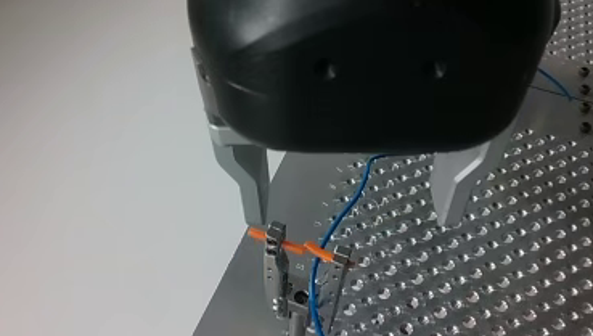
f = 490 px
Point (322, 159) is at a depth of 16.6 inches.
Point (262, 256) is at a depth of 14.1 inches.
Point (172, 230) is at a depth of 14.8 inches.
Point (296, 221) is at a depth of 15.0 inches.
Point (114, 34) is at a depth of 21.4 inches.
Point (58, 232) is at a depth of 14.6 inches.
